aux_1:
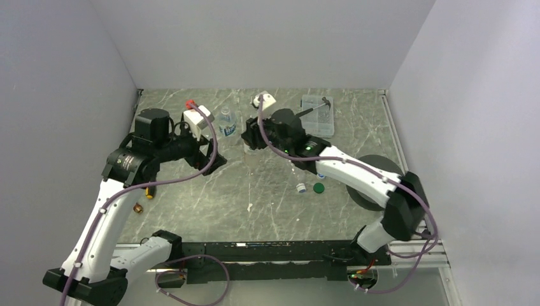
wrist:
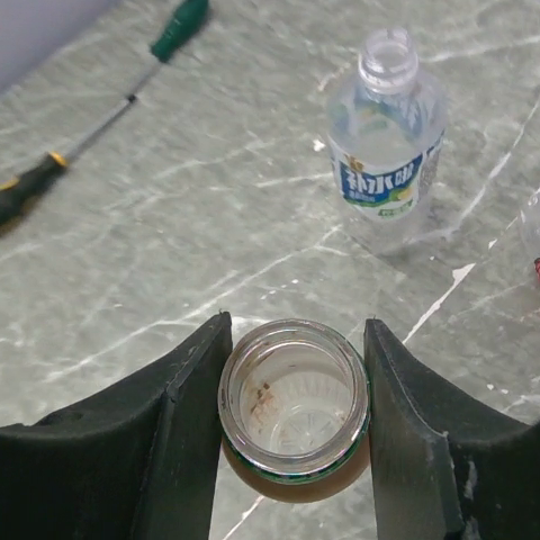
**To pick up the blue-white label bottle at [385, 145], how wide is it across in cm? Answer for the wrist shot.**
6.7 cm

